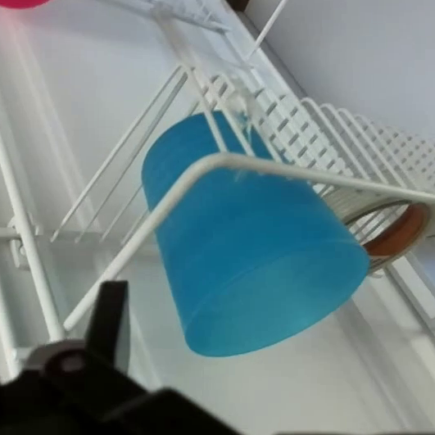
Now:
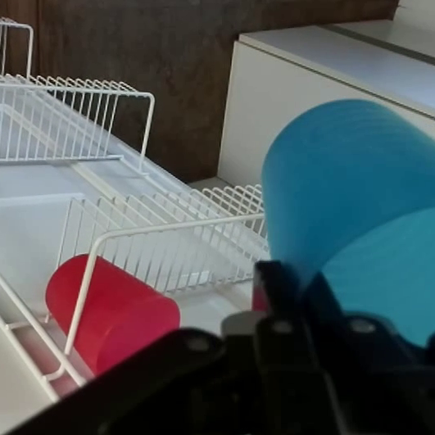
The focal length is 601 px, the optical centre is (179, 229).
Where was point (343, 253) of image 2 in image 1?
moved
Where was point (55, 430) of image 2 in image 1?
on the gripper
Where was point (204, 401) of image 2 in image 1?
on the gripper
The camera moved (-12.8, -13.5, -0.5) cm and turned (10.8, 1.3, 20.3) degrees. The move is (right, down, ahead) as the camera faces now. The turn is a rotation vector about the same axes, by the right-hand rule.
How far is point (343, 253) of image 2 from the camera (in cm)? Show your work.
Match in image 1: it moved, so can't triangulate
Depth by eye ≈ 14.6 cm
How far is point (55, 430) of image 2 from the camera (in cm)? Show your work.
Match in image 1: it moves with the camera, so can't triangulate
Depth by eye ≈ 9.5 cm
